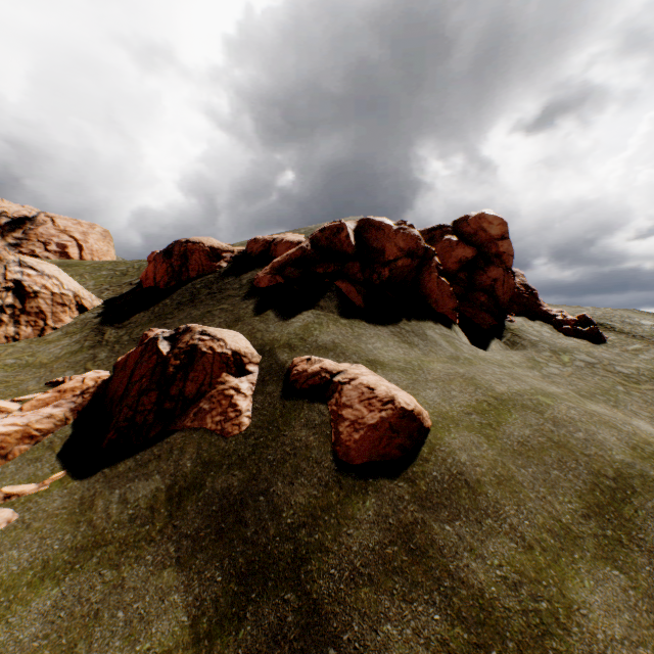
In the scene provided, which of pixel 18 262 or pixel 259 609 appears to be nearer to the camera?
pixel 259 609

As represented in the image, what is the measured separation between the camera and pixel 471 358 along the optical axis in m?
15.1

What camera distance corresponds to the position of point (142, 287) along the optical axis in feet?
80.6

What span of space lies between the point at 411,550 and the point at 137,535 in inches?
249

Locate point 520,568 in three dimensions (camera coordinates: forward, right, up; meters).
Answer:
(6.46, 3.82, -4.77)

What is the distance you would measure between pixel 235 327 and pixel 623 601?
46.1 feet

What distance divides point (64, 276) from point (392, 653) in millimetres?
26358

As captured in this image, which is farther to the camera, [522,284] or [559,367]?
[522,284]

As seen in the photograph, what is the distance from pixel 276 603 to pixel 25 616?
16.5 feet

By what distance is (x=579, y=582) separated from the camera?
21.1 ft

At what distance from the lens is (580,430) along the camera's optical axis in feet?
33.8

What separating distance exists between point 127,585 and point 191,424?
4.26 metres

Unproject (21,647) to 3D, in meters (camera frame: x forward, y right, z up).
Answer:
(5.98, -5.58, -5.86)

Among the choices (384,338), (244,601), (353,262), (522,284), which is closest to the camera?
(244,601)

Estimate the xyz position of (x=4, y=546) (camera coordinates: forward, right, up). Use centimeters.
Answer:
(768, -757, -515)

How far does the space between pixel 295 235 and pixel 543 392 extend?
55.6ft

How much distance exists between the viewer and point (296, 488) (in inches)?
312

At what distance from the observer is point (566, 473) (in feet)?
28.6

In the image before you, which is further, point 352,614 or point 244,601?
point 244,601

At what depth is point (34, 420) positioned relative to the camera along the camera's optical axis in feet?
36.1

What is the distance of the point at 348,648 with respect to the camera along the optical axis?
213 inches

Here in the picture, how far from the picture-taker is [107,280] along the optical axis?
29250 millimetres

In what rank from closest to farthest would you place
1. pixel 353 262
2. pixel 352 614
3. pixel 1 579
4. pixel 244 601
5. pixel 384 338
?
pixel 352 614 → pixel 244 601 → pixel 1 579 → pixel 384 338 → pixel 353 262
